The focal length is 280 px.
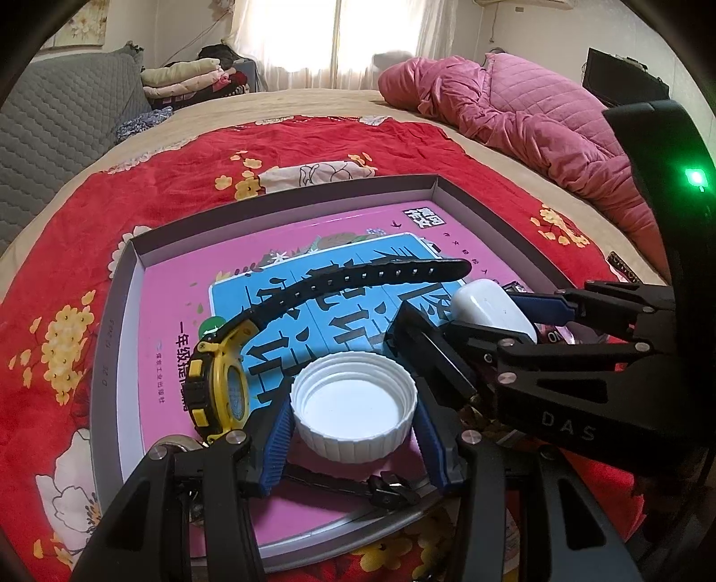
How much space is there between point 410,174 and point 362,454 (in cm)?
24.7

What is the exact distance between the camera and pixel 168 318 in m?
0.149

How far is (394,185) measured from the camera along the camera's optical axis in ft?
0.795

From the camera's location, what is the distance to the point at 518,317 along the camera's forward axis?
0.140 meters

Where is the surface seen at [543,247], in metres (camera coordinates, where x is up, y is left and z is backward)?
(0.070, -0.200, -0.237)

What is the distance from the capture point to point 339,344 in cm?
14.8

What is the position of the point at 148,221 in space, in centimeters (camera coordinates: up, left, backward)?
(9.5, 21.4, -21.4)

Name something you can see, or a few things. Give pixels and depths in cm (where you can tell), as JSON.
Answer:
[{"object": "rumpled pink quilt", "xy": [514, 112]}, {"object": "curtained window", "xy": [336, 35]}, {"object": "wide bed", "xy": [313, 103], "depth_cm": 76.7}, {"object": "red flowered blanket", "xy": [178, 148], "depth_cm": 37.2}]

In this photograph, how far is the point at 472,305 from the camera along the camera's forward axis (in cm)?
14.3

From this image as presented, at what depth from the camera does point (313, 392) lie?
0.109m

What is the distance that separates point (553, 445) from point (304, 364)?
0.118 meters

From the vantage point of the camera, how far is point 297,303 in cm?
11.3

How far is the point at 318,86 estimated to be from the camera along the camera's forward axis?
74.37 inches

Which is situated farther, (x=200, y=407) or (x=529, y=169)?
(x=529, y=169)

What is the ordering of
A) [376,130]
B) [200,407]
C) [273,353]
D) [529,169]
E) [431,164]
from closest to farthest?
[200,407] → [273,353] → [431,164] → [376,130] → [529,169]

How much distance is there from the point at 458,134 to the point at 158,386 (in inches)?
33.02

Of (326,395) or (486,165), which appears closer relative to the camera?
(326,395)

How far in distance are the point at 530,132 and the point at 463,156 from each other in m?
0.310
